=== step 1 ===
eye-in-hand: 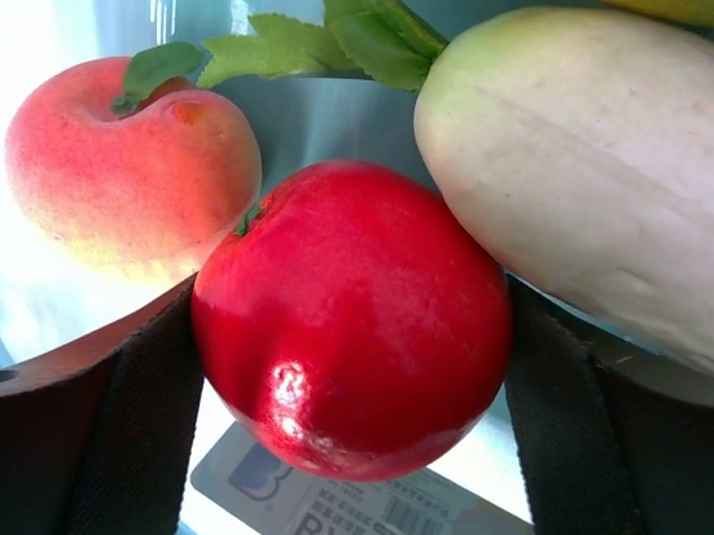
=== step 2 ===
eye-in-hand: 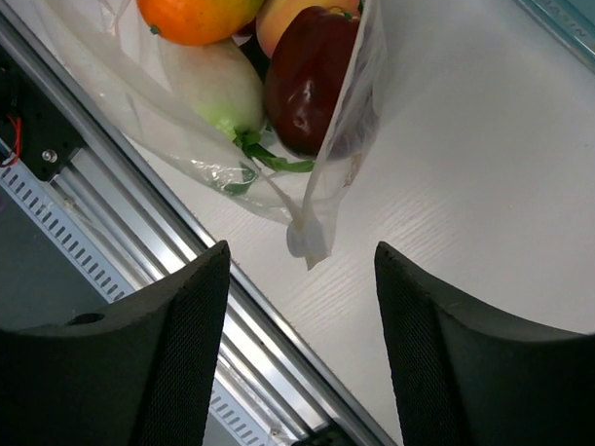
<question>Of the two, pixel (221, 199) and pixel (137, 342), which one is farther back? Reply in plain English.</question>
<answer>The more distant is pixel (221, 199).</answer>
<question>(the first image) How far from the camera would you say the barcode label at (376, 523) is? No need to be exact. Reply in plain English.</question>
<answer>About 15 cm from the camera.</answer>
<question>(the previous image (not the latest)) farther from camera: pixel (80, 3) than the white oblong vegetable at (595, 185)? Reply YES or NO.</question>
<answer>YES</answer>
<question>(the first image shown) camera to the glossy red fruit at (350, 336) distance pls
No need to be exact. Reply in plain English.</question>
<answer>Close to 10 cm.</answer>
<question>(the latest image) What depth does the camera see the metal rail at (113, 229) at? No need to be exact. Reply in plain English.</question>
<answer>Estimated at 43 cm.</answer>
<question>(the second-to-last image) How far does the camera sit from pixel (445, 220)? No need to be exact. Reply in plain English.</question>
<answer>Depth: 11 cm.</answer>
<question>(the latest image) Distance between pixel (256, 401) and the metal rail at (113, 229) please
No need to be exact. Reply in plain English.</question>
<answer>That's roughly 26 cm.</answer>
